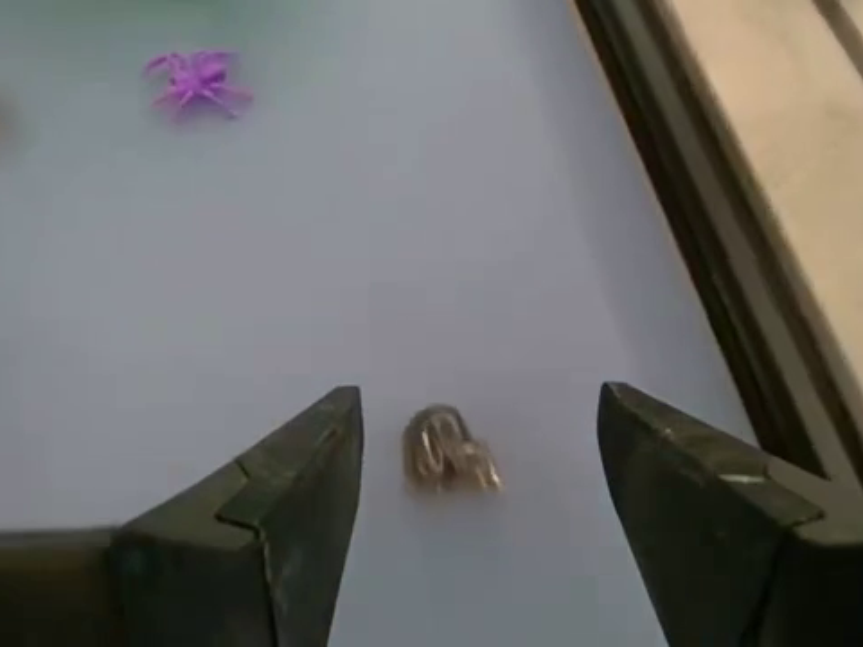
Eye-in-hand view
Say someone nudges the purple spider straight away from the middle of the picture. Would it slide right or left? left
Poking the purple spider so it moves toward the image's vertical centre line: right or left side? left
